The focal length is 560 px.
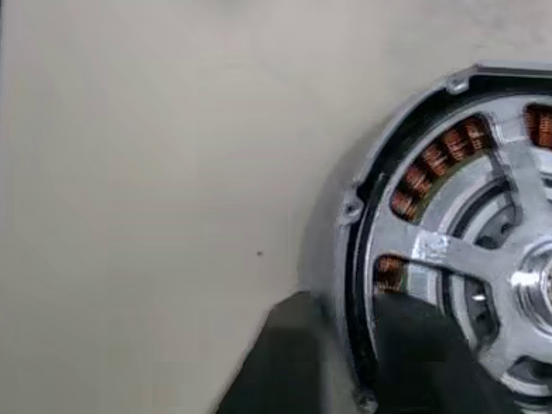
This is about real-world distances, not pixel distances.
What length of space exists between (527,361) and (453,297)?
2.0 centimetres

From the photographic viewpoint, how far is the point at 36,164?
0.116 metres

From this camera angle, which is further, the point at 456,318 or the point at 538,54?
the point at 538,54

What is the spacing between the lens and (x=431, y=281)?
105 millimetres

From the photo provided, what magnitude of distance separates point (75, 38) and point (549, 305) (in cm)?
11.0

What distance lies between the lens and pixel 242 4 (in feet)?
0.428

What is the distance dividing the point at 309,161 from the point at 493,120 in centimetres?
3.9

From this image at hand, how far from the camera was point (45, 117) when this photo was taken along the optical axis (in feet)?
0.386

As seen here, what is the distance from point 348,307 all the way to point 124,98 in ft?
0.212

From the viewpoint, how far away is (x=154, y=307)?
114 millimetres

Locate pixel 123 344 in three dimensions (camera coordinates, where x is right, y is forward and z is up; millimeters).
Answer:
(-31, 112, -28)

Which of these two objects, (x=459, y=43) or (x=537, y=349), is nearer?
(x=537, y=349)

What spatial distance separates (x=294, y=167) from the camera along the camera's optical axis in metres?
0.125

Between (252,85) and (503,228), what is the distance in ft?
0.202

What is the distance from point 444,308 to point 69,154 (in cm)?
8.2

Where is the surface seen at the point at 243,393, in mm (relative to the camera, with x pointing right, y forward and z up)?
(-4, 68, -23)

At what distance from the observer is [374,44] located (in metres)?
0.134

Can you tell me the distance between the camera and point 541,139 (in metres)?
0.113

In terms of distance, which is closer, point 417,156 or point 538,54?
point 417,156

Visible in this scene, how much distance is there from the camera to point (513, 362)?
10.4 centimetres

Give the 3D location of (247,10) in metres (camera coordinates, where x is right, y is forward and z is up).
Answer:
(-0.006, 0.130, 0.045)
